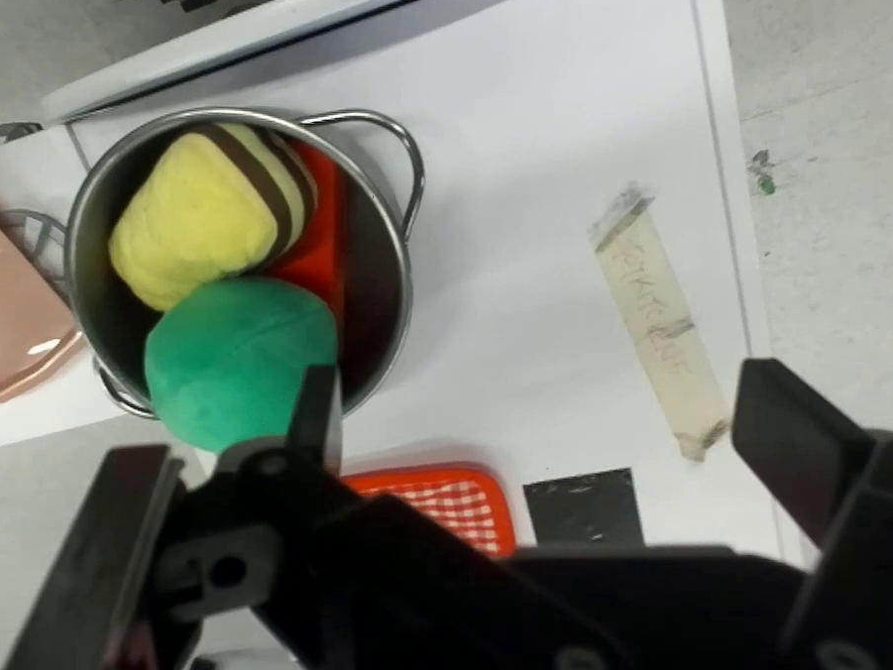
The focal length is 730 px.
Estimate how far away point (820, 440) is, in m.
0.129
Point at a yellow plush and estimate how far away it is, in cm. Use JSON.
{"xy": [189, 225], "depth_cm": 23.4}
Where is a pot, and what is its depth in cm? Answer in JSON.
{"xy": [379, 298], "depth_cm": 27.3}
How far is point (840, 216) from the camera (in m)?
1.050
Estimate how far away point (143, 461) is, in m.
0.111
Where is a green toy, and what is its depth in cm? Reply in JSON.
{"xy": [228, 353], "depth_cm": 22.9}
